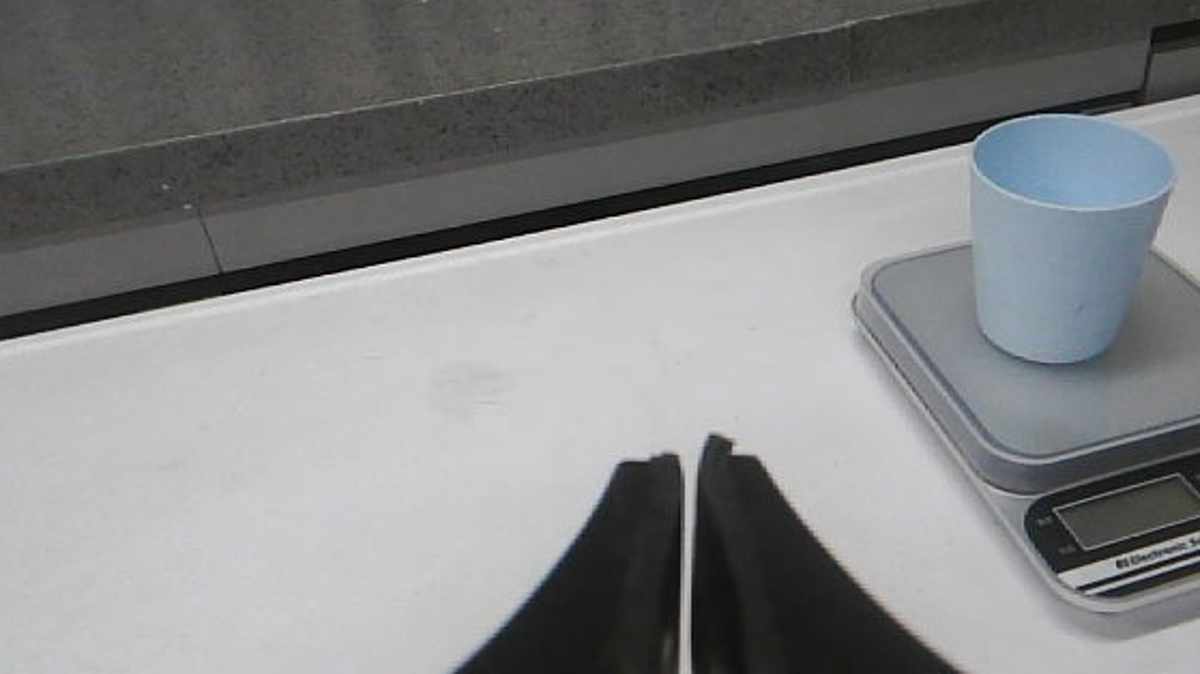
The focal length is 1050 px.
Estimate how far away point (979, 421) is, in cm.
41.3
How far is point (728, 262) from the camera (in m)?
0.582
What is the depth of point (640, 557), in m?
0.093
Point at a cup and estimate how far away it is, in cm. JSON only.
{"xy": [1035, 275], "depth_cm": 40.7}
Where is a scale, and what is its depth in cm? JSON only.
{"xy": [1168, 464], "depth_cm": 40.8}
